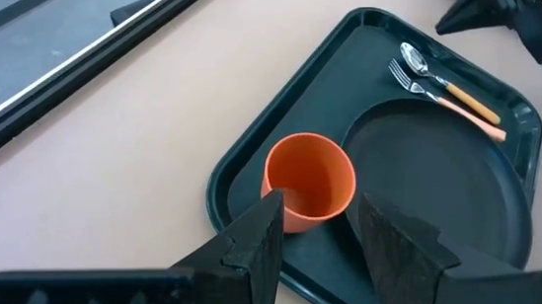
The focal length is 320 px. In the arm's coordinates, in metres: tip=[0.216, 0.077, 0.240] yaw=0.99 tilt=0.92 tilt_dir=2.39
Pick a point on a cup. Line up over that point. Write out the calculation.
Cup: at (310, 181)
Going straight down, the gripper lands at: (247, 294)
Gap right in the image ≈ 0.052 m
Gap up in the image ≈ 0.105 m
Image right, in the arm's axes = (cos(yaw), sin(yaw)) = (cos(0.99), sin(0.99)) = (0.549, 0.836)
Image up, in the arm's axes = (-sin(yaw), cos(yaw)) = (-0.836, 0.549)
Move = gap right · image right + gap up · image up = 0.052 · (0.549, 0.836) + 0.105 · (-0.836, 0.549) = (-0.059, 0.101) m
Goal = tip + move = (0.216, 0.077) + (-0.059, 0.101) = (0.157, 0.178) m
Distance to move = √((-0.059)² + 0.101²) = 0.117 m
Lined up before moving (within 0.02 m)? 0.117 ≥ 0.02, so no
